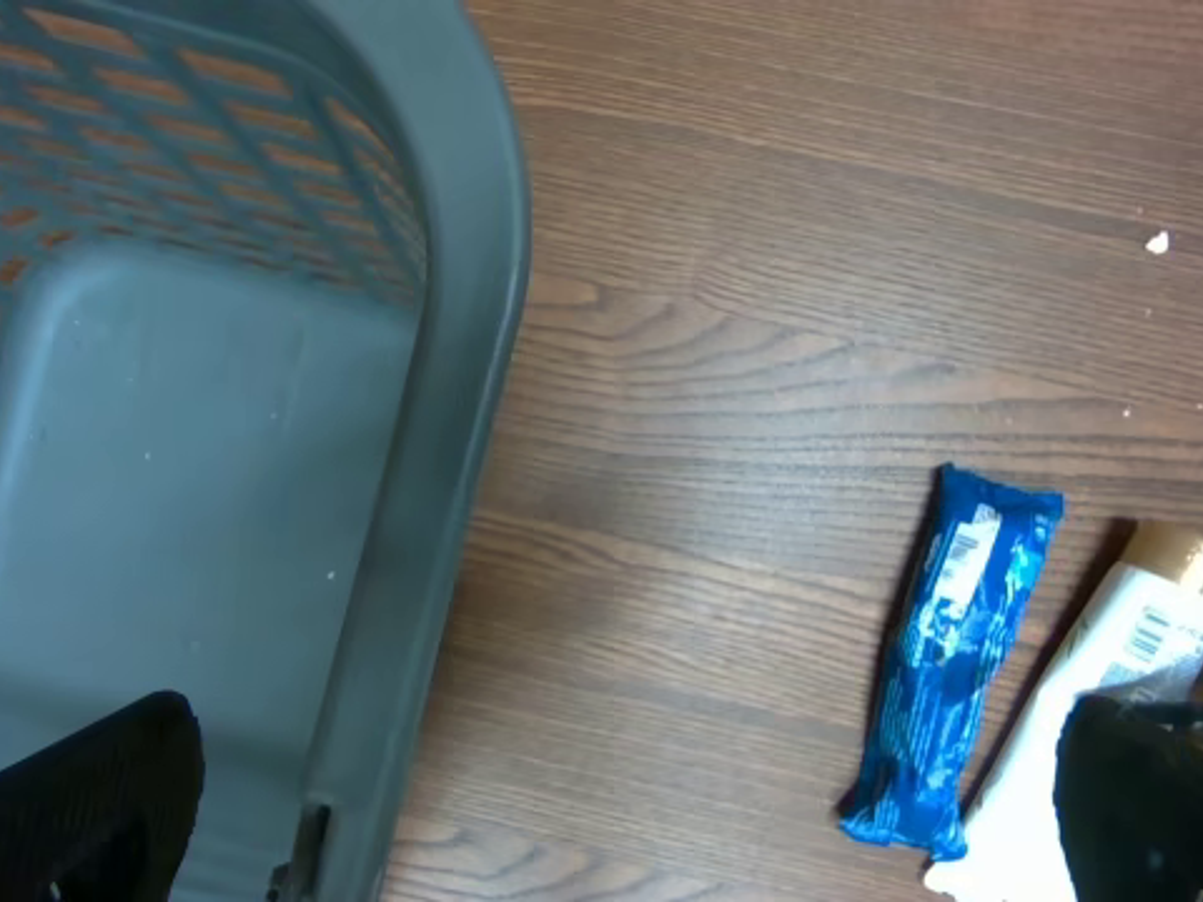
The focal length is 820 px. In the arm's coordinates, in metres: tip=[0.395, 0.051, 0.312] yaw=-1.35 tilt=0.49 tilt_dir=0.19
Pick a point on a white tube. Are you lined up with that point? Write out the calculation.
White tube: pixel (1146, 630)
Spot straight below the gripper: (601, 543)
Offset right in the image ~ 0.252 m
Offset up in the image ~ -0.034 m
Image right, in the arm's axes = (cos(yaw), sin(yaw)) = (cos(-1.35), sin(-1.35)) = (0.219, -0.976)
Image up, in the arm's axes = (-sin(yaw), cos(yaw)) = (0.976, 0.219)
Move = offset right * image right + offset up * image up = 0.252 * (0.219, -0.976) + (-0.034) * (0.976, 0.219) = (0.022, -0.253) m
New position = tip + move = (0.395, 0.051) + (0.022, -0.253) = (0.417, -0.202) m
Distance to move = sqrt(0.022**2 + (-0.253)**2) = 0.254 m
Lined up (within 0.02 m)? 0.254 >= 0.02, so no
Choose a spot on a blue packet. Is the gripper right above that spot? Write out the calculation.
Blue packet: pixel (996, 524)
Spot straight below the gripper: (601, 543)
Offset right in the image ~ 0.186 m
Offset up in the image ~ 0.013 m
Image right, in the arm's axes = (cos(yaw), sin(yaw)) = (cos(-1.35), sin(-1.35)) = (0.219, -0.976)
Image up, in the arm's axes = (-sin(yaw), cos(yaw)) = (0.976, 0.219)
Move = offset right * image right + offset up * image up = 0.186 * (0.219, -0.976) + 0.013 * (0.976, 0.219) = (0.053, -0.179) m
New position = tip + move = (0.395, 0.051) + (0.053, -0.179) = (0.448, -0.128) m
Distance to move = sqrt(0.053**2 + (-0.179)**2) = 0.187 m
Lined up (within 0.02 m)? 0.187 >= 0.02, so no
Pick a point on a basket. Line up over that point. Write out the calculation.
Basket: pixel (171, 204)
Spot straight below the gripper: (601, 543)
Offset right in the image ~ -0.176 m
Offset up in the image ~ 0.141 m
Image right, in the arm's axes = (cos(yaw), sin(yaw)) = (cos(-1.35), sin(-1.35)) = (0.219, -0.976)
Image up, in the arm's axes = (-sin(yaw), cos(yaw)) = (0.976, 0.219)
Move = offset right * image right + offset up * image up = -0.176 * (0.219, -0.976) + 0.141 * (0.976, 0.219) = (0.099, 0.203) m
New position = tip + move = (0.395, 0.051) + (0.099, 0.203) = (0.494, 0.254) m
Distance to move = sqrt(0.099**2 + 0.203**2) = 0.226 m
Lined up before the move (within 0.02 m)? 0.226 >= 0.02, so no
